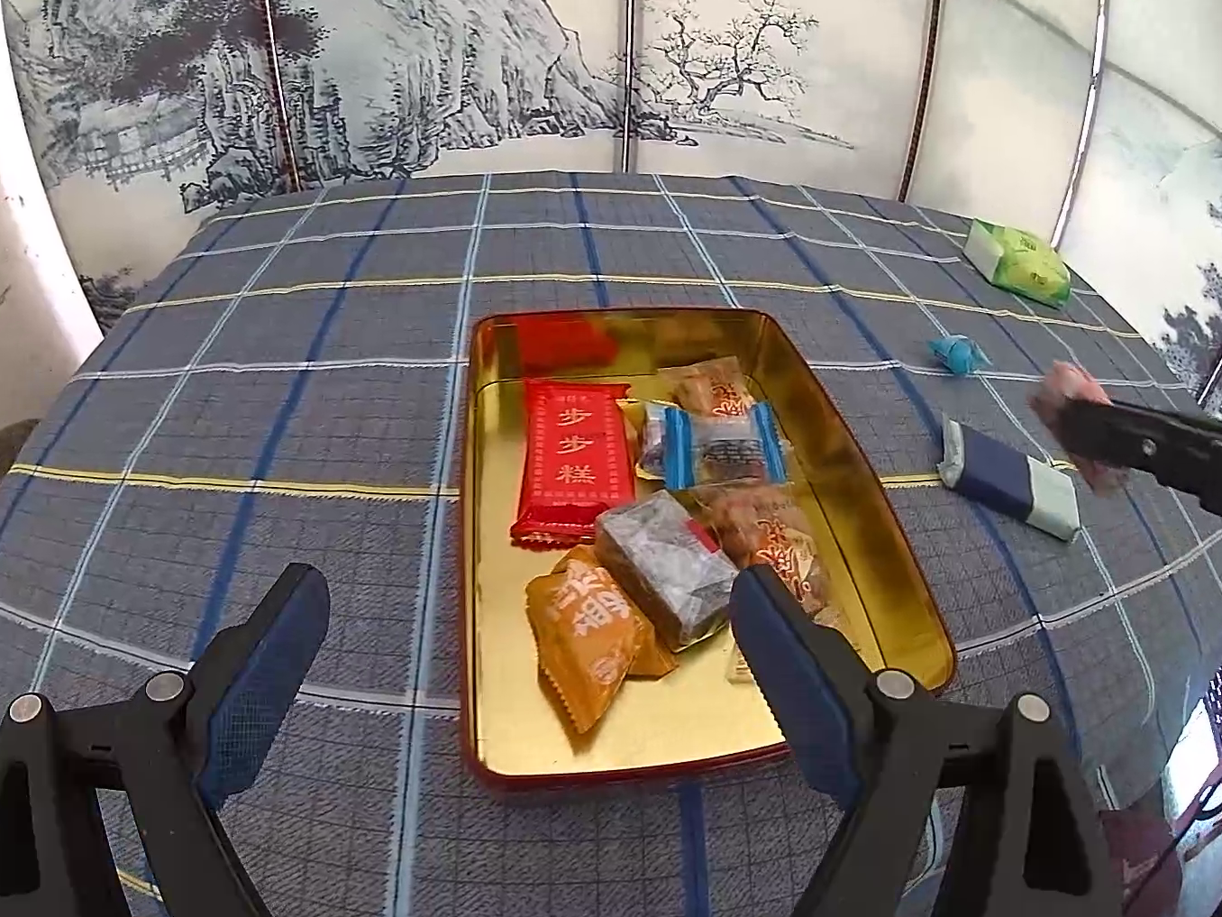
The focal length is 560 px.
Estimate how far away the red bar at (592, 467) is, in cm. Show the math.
Real size ≈ 5.4 cm
Opposite edges: (523, 464), (634, 469)
Apparent size = √((634 − 523)² + (469 − 464)²) = 111 px
Distance from the camera = focal length × real size ÷ apparent size = 560 × 5.4 ÷ 111 = 27.2 cm
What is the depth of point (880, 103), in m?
0.642
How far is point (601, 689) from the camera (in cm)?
16.9
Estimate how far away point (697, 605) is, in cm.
19.5
